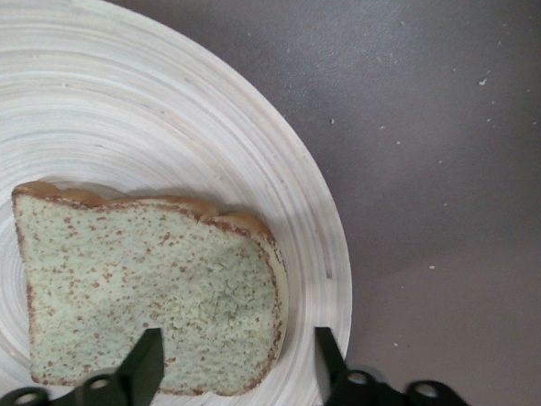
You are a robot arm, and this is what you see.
fingertip plane to the plate at (89, 95): 2 cm
fingertip aim correction toward the bread at (117, 268): left by 6 cm, then up by 3 cm
tool-frame planar end effector move to the plate at (89, 95): left by 7 cm, then up by 11 cm
distance camera to the bread at (117, 268): 18 cm
